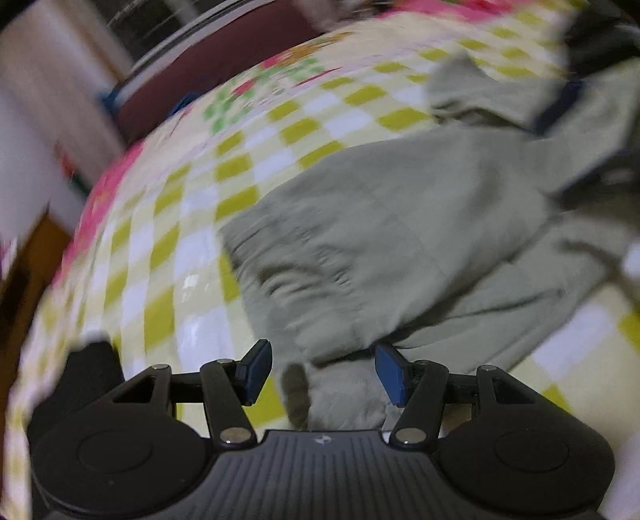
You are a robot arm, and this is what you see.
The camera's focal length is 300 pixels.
- What distance is the spot at pixel (539, 351) from the camera at?
- approx. 0.123m
- How far away does the spot at pixel (83, 345) sit from the point where this was shot?
- approx. 0.264m
- Who is nearer to the camera, the spot at pixel (509, 329) or the spot at pixel (252, 29)?
- the spot at pixel (509, 329)
- From where the camera sits, does the spot at pixel (560, 305) lie nearer than the spot at pixel (418, 123)?
- yes
- I want to know how far the spot at pixel (373, 261) is from the camera.
- approx. 0.169m
- Distance, the spot at pixel (509, 329) to the spot at pixel (560, 305)?
- approx. 0.038m
